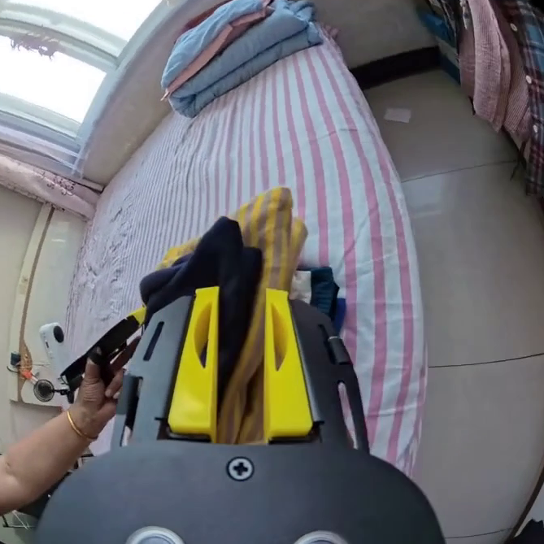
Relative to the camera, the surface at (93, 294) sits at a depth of 122.3 centimetres.
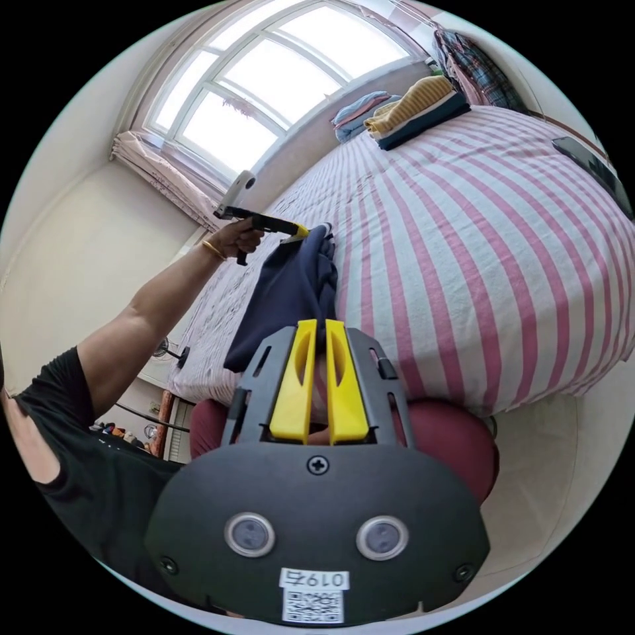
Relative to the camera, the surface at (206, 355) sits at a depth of 72.1 centimetres.
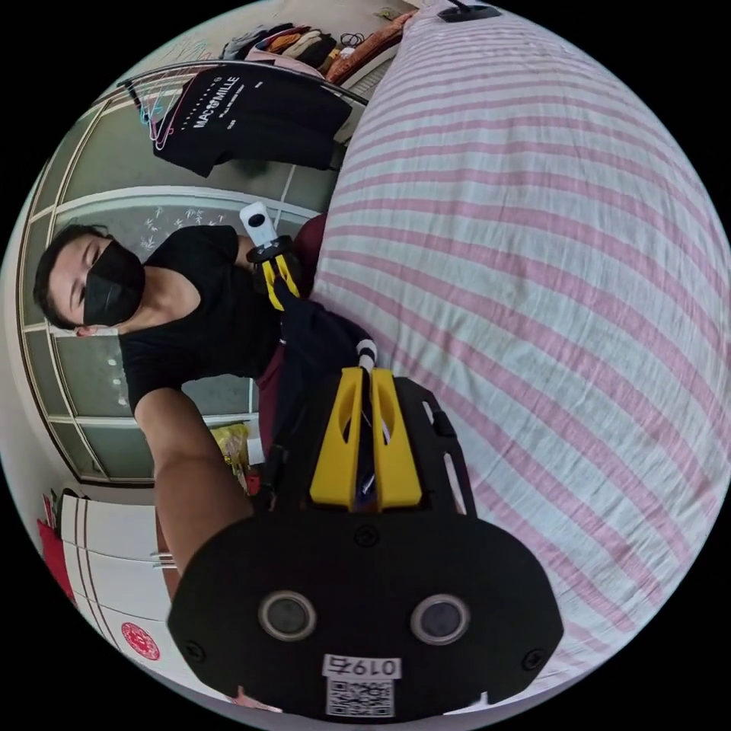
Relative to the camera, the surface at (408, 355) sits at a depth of 19.9 centimetres.
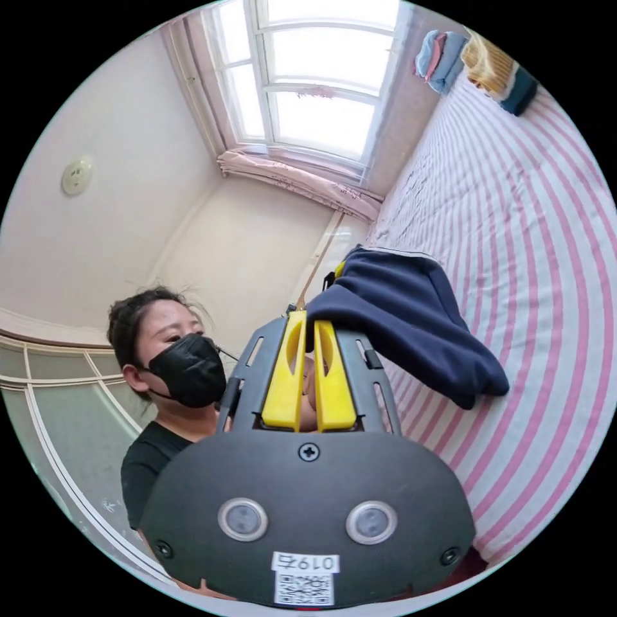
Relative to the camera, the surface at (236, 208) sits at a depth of 250.6 centimetres.
